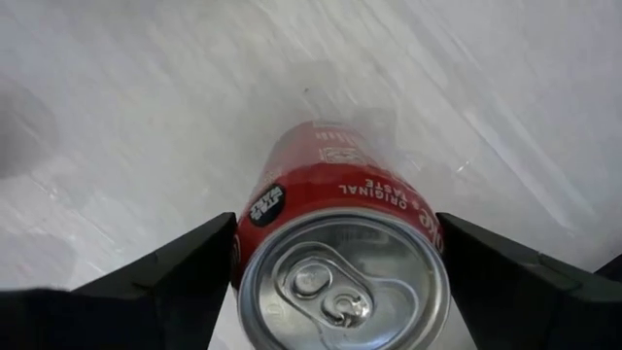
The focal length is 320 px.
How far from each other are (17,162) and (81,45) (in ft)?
0.296

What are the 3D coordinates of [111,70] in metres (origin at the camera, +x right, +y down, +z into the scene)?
(-0.119, -0.063, 0.187)

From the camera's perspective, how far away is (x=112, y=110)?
0.194 m

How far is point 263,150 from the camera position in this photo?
197mm

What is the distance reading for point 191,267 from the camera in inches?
2.76

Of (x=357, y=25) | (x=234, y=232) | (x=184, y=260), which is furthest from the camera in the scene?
(x=357, y=25)

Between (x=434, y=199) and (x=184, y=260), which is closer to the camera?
(x=184, y=260)

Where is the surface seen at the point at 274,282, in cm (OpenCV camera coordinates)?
(-0.9, 2.8, 8.2)

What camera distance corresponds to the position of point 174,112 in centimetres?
19.3

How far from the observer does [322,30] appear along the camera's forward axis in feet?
0.588

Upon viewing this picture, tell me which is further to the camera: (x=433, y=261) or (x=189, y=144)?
(x=189, y=144)

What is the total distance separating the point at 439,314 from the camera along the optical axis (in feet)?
0.279

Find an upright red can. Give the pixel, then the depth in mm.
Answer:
(341, 242), 81 mm

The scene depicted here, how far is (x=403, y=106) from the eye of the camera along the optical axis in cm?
18.9

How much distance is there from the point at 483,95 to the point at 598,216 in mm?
112

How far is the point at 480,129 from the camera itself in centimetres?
19.0

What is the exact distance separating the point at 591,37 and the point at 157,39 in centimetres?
24.5

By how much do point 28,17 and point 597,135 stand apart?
34.1cm
